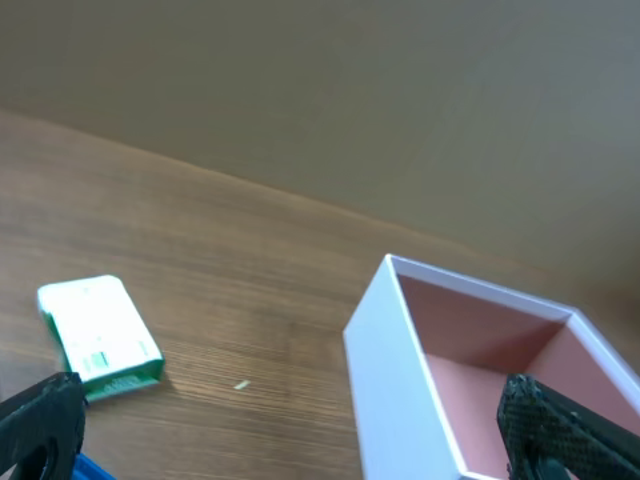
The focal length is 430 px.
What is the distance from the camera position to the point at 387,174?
0.63 metres

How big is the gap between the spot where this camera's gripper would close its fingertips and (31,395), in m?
0.05

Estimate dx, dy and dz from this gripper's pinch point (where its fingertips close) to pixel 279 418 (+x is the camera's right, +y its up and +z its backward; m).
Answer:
(-0.022, -0.090, -0.204)

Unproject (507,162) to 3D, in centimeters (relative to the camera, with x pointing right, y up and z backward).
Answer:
(26.7, 11.2, -63.6)

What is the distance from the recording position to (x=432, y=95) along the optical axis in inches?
22.65

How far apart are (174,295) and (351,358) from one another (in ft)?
0.53

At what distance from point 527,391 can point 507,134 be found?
596 mm

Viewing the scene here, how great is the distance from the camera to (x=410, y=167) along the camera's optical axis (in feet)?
2.05

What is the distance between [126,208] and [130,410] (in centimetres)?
24.6

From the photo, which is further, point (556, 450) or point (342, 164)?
point (342, 164)

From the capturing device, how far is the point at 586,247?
730mm

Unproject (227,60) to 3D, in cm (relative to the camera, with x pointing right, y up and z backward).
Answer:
(-11.5, 22.2, -52.8)

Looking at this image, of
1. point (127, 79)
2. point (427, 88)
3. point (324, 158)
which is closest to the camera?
point (127, 79)

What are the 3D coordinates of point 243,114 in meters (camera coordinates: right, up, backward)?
(-0.102, 0.166, -0.565)

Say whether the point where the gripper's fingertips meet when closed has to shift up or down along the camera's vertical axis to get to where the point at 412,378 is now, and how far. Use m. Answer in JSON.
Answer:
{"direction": "down", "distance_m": 0.050}

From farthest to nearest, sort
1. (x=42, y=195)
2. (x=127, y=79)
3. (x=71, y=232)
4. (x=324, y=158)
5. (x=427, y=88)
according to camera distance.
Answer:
(x=324, y=158) > (x=427, y=88) > (x=127, y=79) > (x=42, y=195) > (x=71, y=232)

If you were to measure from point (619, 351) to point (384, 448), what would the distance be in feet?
1.55

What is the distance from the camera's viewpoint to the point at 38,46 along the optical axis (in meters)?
0.50

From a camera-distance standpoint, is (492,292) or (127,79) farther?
(127,79)

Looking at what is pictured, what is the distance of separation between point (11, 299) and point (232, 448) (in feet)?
0.62

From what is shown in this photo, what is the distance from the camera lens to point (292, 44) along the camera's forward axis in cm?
52.6

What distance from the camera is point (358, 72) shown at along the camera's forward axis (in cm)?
55.1

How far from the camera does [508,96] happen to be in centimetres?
58.5

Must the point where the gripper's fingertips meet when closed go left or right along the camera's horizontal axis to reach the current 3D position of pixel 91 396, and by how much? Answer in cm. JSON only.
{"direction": "left", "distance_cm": 13.1}

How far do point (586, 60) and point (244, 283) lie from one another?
51.6 cm

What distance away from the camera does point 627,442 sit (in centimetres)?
6.6

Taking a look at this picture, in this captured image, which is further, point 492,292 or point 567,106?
point 567,106
